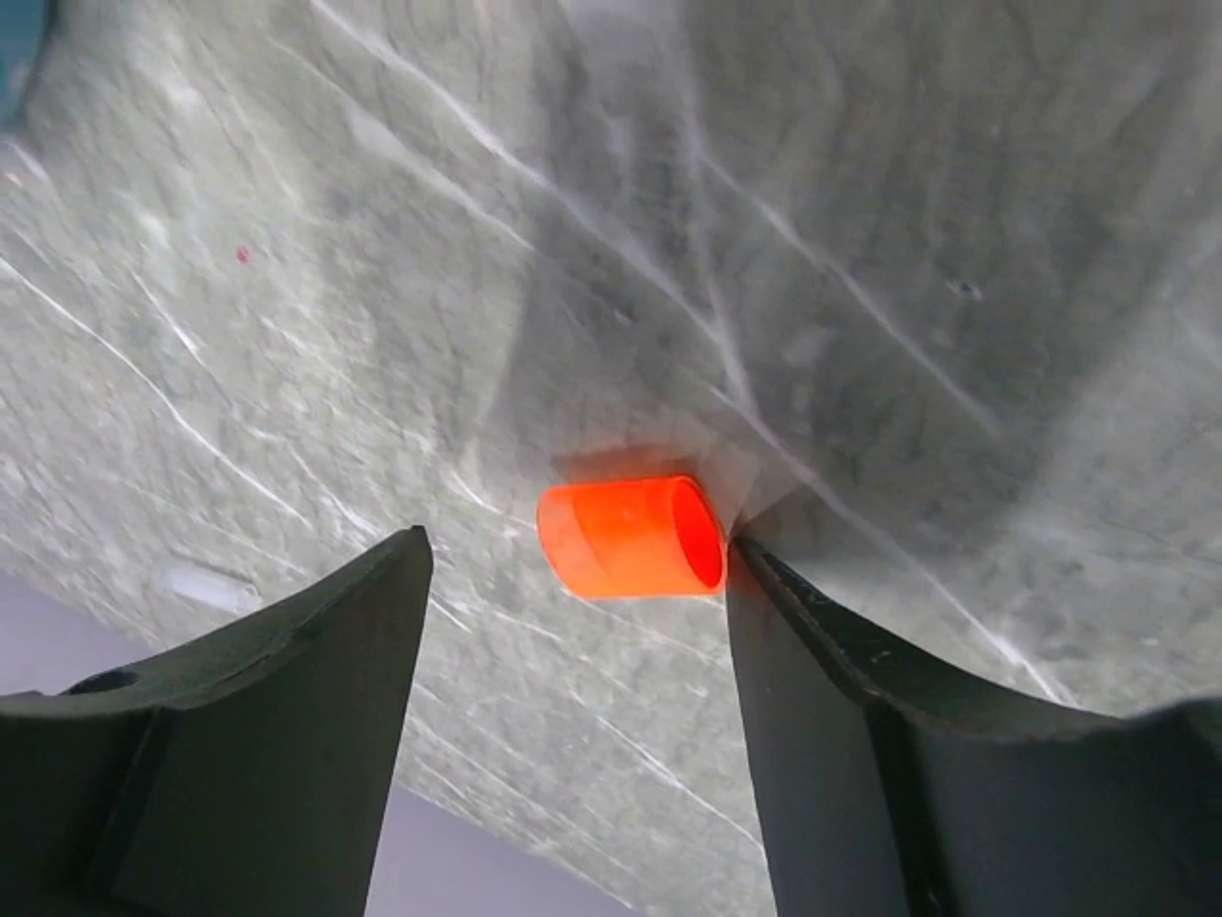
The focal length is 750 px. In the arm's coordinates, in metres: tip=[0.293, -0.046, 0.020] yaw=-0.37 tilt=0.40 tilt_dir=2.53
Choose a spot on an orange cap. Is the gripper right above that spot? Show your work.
Orange cap: at (621, 539)
Where the gripper would land: (578, 552)
Error right in the image ≈ 0.009 m
Error up in the image ≈ 0.009 m
Image right, in the arm's axes = (cos(yaw), sin(yaw)) = (cos(-0.37), sin(-0.37)) = (0.932, -0.362)
Image up, in the arm's axes = (-sin(yaw), cos(yaw)) = (0.362, 0.932)
Move = error right × image right + error up × image up = 0.009 × (0.932, -0.362) + 0.009 × (0.362, 0.932) = (0.012, 0.005) m
Goal = tip + move = (0.293, -0.046) + (0.012, 0.005) = (0.305, -0.041) m
Length of the move = √(0.012² + 0.005²) = 0.013 m
Lined up (within 0.02 m)? 0.013 < 0.02, so yes
